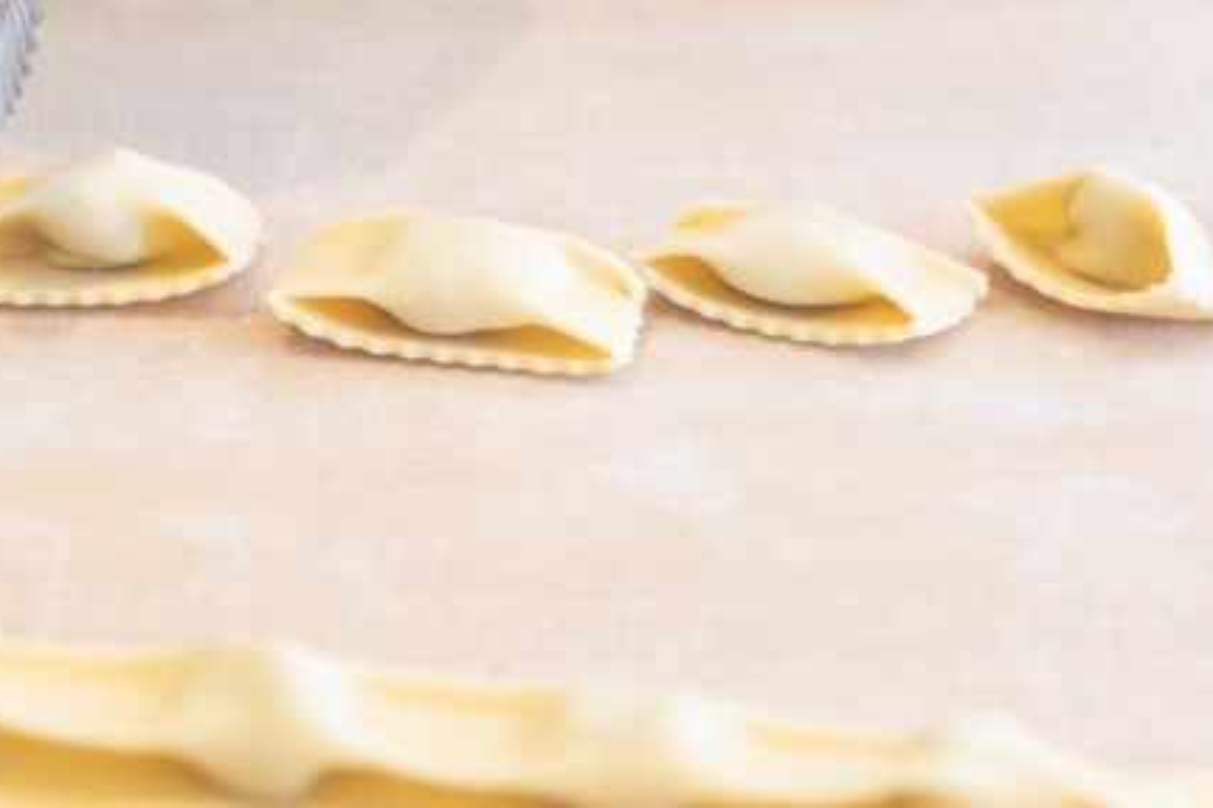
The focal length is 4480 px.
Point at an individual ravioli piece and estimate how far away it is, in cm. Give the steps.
Position in the image: (462, 294)
Edge pixels: (280, 277), (640, 313)
Span in the image = √((640 − 280)² + (313 − 277)²) = 362 px
Real span ≈ 5.5 cm
Distance from the camera = focal length × real span ÷ span in the image = 4480 × 5.5 ÷ 362 = 68.1 cm
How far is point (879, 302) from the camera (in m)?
0.689
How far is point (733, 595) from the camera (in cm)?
62.5
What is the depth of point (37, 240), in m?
0.698
